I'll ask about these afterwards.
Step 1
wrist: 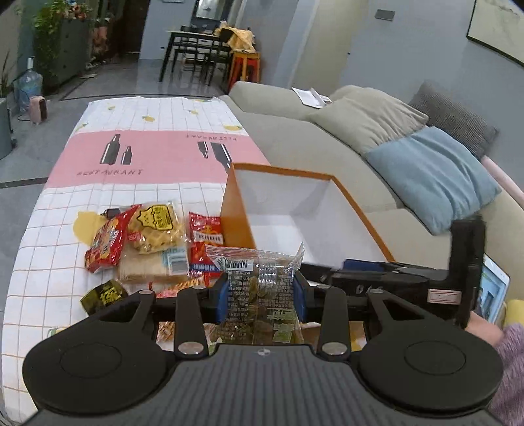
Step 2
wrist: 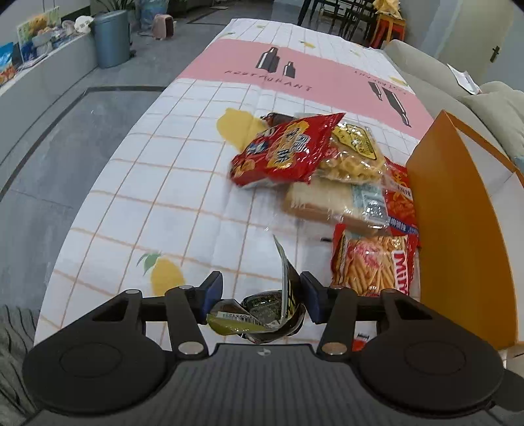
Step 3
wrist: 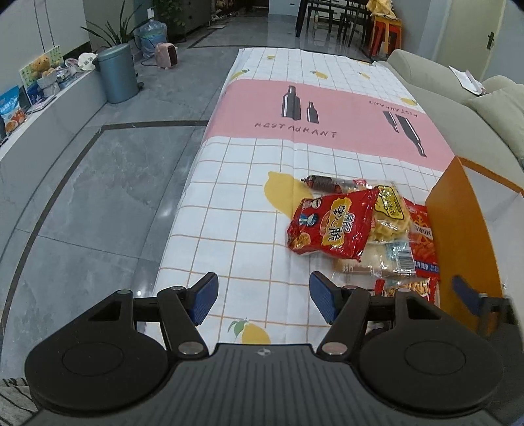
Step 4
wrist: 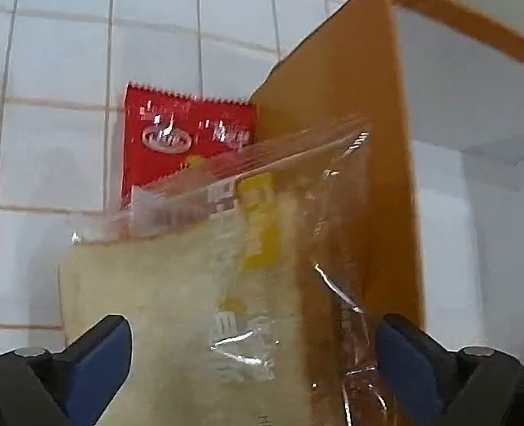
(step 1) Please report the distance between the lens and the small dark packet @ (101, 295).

222 millimeters.

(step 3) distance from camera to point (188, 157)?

Close to 1005 millimeters.

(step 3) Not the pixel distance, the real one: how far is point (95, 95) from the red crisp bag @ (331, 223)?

That's roughly 1775 millimeters.

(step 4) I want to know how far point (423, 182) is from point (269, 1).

Close to 139 millimeters.

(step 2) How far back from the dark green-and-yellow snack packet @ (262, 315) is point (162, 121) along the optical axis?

Approximately 162 millimeters.

